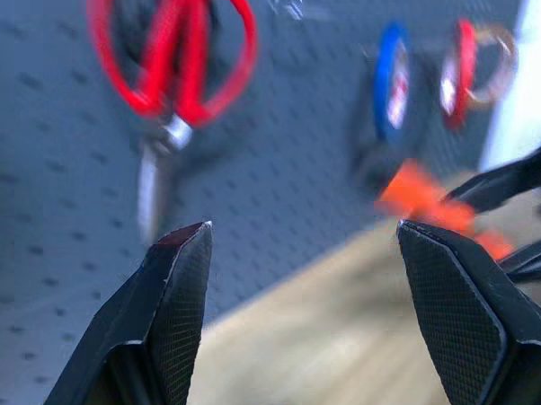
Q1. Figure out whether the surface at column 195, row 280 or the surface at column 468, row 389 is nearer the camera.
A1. surface at column 468, row 389

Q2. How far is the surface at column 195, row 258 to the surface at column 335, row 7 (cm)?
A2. 29.2

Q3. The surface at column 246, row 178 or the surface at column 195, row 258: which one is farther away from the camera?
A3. surface at column 246, row 178

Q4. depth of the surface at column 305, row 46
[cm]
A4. 29.8

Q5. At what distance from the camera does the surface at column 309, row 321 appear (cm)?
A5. 33.5

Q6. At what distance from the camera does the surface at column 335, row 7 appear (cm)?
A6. 30.5

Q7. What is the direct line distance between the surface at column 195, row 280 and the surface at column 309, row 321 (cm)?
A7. 26.8

